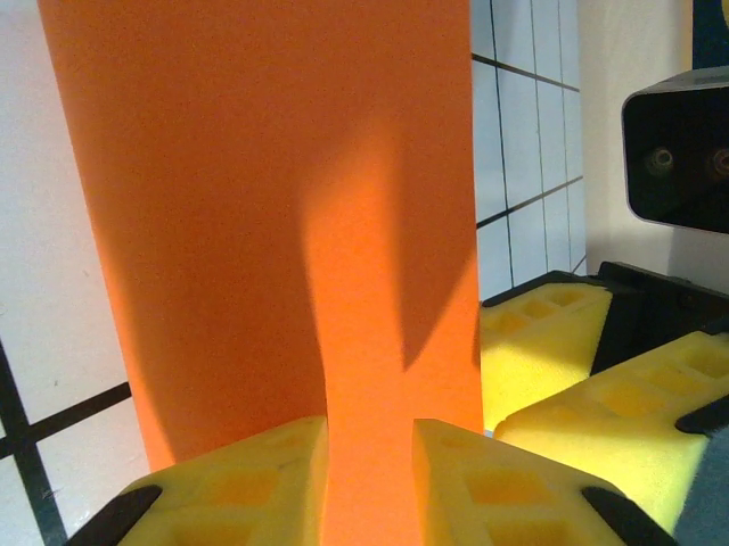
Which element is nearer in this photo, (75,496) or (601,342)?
(75,496)

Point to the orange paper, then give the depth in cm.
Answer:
(252, 171), 8.4 cm

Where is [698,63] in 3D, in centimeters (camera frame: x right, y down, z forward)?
(38.5, -24.3, 51.0)

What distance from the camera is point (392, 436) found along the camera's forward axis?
10.3cm

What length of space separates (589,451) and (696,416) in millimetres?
22

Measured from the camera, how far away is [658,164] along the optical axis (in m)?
0.138

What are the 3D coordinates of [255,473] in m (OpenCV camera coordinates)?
(-0.017, 0.031, 0.071)

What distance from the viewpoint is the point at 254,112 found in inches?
3.23

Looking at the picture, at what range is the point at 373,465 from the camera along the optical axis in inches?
4.04

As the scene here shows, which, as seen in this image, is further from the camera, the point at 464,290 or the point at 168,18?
the point at 464,290

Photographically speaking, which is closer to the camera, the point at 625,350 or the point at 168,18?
the point at 168,18

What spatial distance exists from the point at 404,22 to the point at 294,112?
0.100 ft

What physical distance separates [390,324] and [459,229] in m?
0.028

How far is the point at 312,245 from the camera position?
0.090m

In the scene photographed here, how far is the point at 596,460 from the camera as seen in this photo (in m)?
0.090

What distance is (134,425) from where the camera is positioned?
0.107 meters

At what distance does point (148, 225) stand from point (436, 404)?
0.073 m

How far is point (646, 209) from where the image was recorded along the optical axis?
14.7 cm
